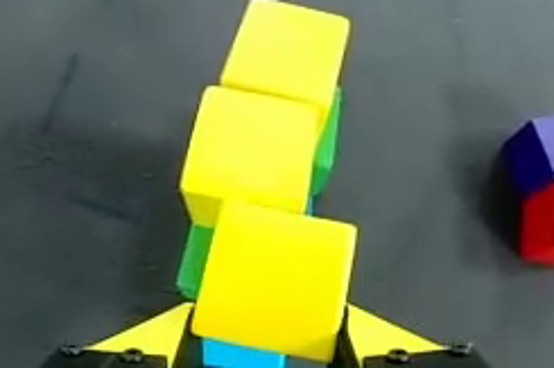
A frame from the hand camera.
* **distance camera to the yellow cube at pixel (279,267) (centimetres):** 9.6
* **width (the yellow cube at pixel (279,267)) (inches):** 1.2
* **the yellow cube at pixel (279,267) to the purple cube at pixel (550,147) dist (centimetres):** 15.9
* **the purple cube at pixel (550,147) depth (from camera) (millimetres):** 189
